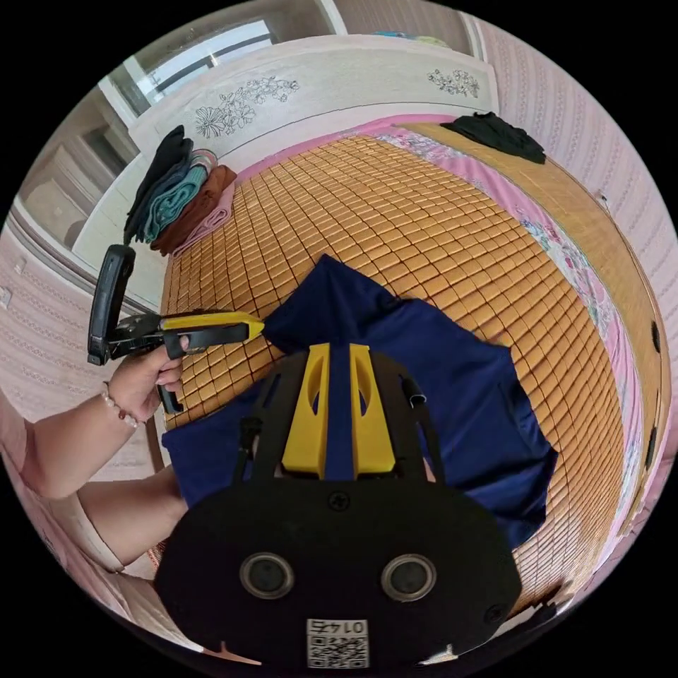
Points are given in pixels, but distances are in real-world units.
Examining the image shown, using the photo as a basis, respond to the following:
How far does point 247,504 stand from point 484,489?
0.35 meters

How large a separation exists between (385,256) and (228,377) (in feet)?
1.27

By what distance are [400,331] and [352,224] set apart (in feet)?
0.92

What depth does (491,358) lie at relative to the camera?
0.27 m

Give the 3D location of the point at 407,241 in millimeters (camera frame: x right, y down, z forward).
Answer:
(138, -217, 362)

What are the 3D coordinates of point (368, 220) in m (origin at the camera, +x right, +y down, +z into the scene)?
(0.063, -0.290, 0.399)

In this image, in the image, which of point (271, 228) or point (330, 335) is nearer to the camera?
point (330, 335)

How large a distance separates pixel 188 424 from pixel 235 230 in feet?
1.80

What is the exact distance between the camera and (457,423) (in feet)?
0.83

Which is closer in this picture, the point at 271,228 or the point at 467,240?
the point at 467,240

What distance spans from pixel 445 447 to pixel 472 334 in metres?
0.18

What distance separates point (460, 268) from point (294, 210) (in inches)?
17.63

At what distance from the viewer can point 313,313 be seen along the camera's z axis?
35.0 cm

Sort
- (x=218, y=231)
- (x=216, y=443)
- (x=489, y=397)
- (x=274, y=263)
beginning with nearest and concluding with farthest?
(x=489, y=397)
(x=216, y=443)
(x=274, y=263)
(x=218, y=231)

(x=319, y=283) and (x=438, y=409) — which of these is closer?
(x=438, y=409)

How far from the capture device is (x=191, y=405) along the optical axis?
1.143 ft

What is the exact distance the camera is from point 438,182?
412 mm

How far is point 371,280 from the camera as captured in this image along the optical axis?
1.126 feet

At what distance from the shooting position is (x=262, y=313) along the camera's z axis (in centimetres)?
37.4

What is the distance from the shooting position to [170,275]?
1.718 ft

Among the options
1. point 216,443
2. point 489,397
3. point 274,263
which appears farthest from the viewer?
point 274,263

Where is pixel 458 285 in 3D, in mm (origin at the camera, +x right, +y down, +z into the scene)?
(214, -113, 316)

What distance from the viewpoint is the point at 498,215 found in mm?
347
